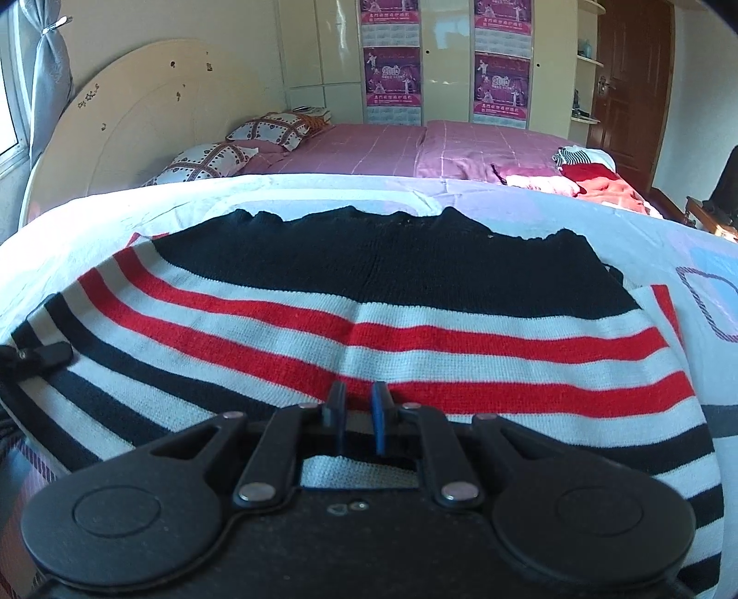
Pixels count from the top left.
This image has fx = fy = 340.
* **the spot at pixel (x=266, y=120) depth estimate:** 1.50 metres
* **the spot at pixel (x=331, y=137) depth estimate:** 1.59 metres
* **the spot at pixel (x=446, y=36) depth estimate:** 1.66 metres
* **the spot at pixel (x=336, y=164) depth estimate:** 1.25 metres
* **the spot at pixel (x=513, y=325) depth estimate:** 0.18 metres
